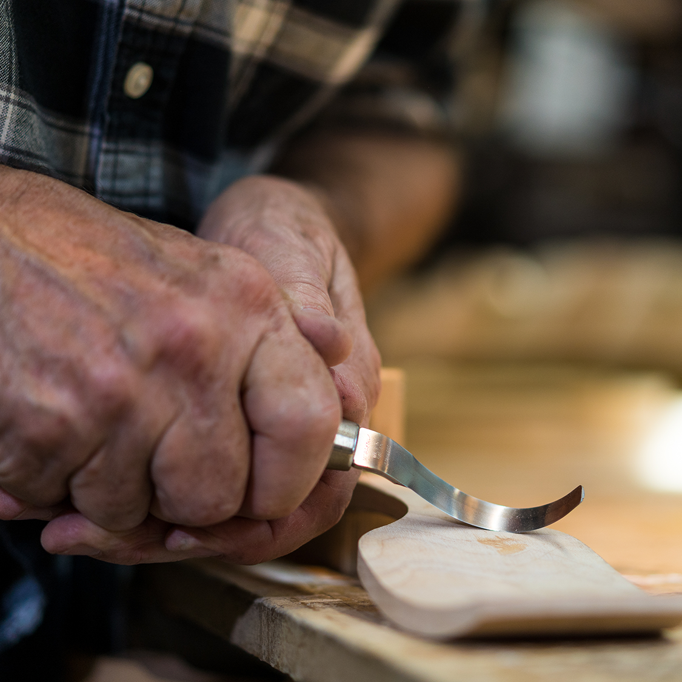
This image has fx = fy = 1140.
depth of the curved steel blade Approximately 380 mm.
Can you measure the carved wood workpiece at (480,575) to the curved steel blade at (449,495)? Approximately 53 mm.
The carved wood workpiece — depth? Approximately 330 mm.
